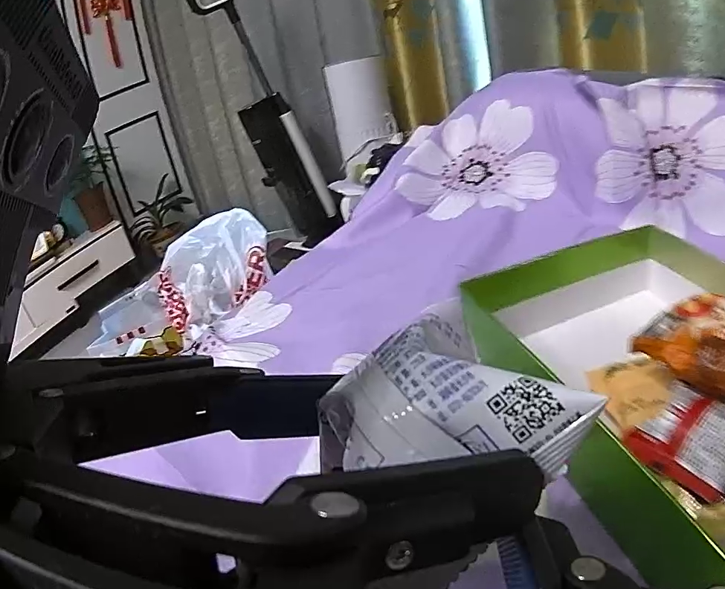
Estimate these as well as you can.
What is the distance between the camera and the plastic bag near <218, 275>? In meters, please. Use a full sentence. Looking through the camera, the plastic bag near <218, 275> is about 0.858 m away.
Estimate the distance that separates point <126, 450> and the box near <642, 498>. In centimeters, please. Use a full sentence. distance from point <126, 450> to the box near <642, 498> is roughly 19.6 cm
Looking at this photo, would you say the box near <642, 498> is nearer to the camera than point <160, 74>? Yes
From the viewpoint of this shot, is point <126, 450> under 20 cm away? Yes
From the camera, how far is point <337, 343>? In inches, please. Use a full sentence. The depth of point <337, 343> is 16.2 in.
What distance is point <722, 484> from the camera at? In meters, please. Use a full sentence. Point <722, 484> appears at a camera distance of 0.142 m.
